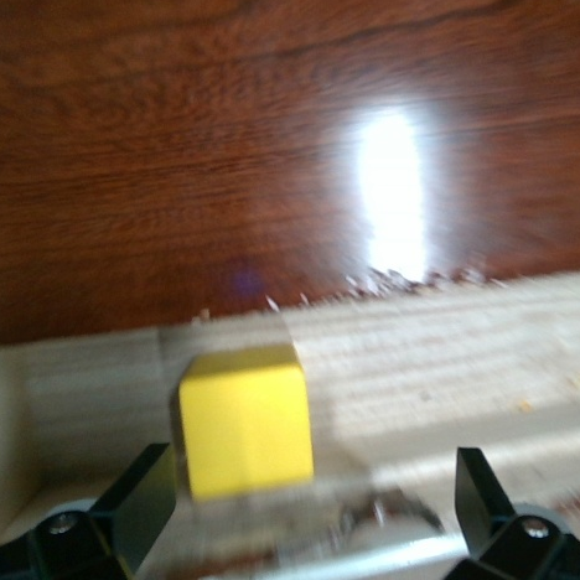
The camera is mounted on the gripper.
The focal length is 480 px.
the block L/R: Left
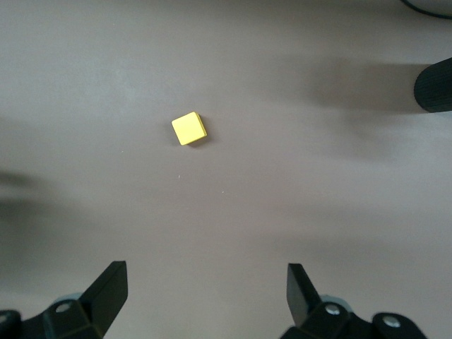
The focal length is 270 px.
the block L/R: Left
